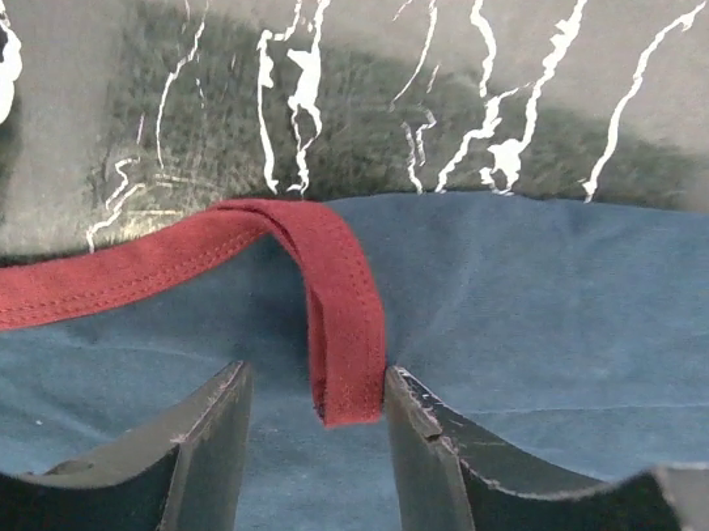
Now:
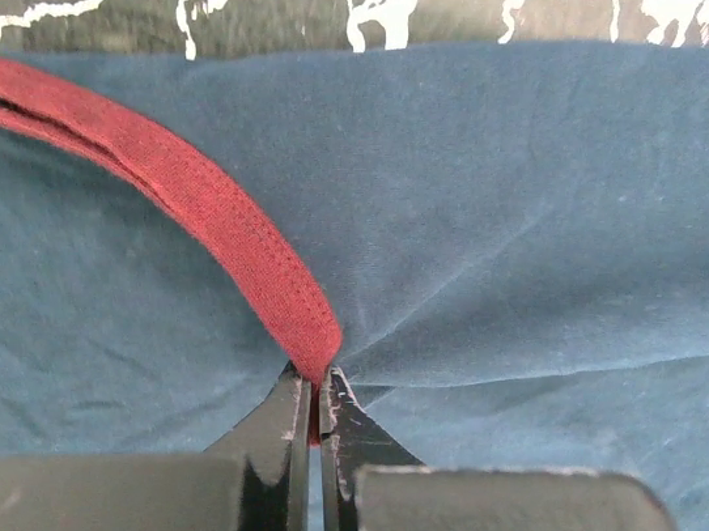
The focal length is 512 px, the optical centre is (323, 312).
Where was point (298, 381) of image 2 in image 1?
moved
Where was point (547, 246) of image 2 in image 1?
hidden
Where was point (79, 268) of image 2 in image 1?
hidden
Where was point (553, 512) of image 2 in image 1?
on the gripper
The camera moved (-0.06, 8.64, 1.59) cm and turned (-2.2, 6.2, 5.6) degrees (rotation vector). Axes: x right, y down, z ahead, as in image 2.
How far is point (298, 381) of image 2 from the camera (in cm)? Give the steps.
Same point in image 1: it moved, so can't triangulate
Estimated depth ≈ 12.6 cm
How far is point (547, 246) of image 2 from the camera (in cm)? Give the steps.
Same point in image 1: hidden, so can't triangulate
Estimated depth ≈ 19.8 cm
